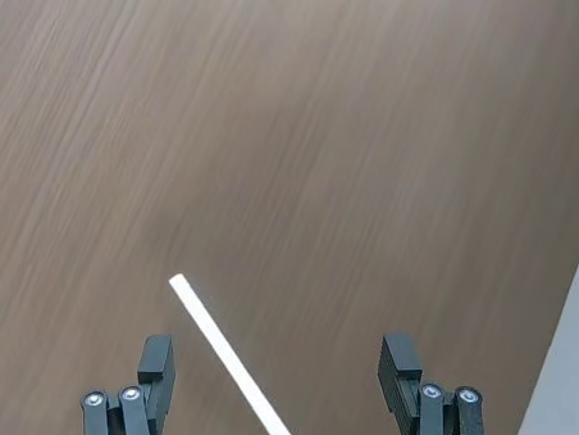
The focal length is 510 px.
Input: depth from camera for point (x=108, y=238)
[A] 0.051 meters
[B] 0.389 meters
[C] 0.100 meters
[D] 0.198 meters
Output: [B] 0.389 meters
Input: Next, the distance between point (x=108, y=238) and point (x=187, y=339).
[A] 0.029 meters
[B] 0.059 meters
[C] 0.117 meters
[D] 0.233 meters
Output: [C] 0.117 meters
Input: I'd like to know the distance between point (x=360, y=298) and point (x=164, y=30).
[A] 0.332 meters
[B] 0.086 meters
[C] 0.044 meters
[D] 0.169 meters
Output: [A] 0.332 meters
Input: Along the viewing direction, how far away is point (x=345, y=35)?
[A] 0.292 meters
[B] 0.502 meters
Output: [B] 0.502 meters
